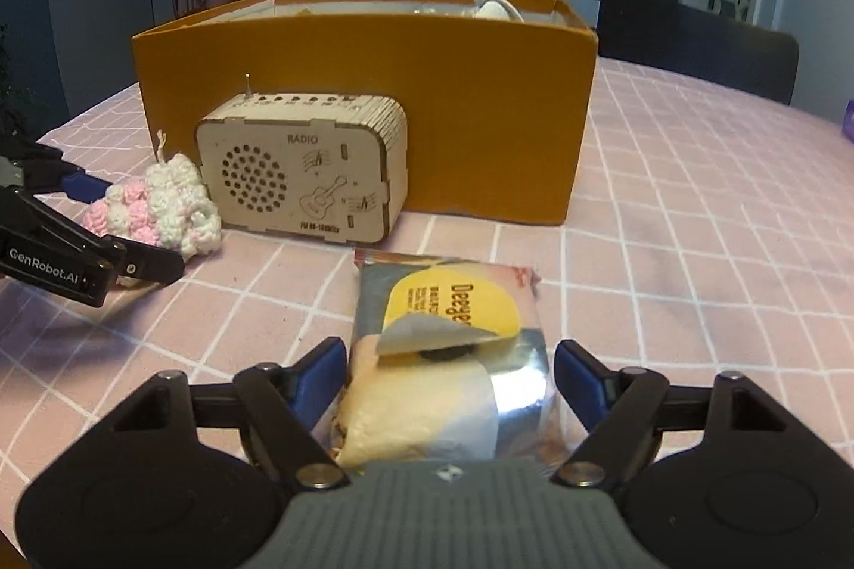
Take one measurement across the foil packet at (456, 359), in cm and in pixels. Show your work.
True size ≈ 5.7 cm
Endpoints: (350, 358), (547, 360)
Size in pixels = √((547 - 350)² + (360 - 358)²) = 197 px
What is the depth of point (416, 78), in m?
0.21
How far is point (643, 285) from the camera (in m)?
0.22
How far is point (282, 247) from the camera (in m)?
0.23
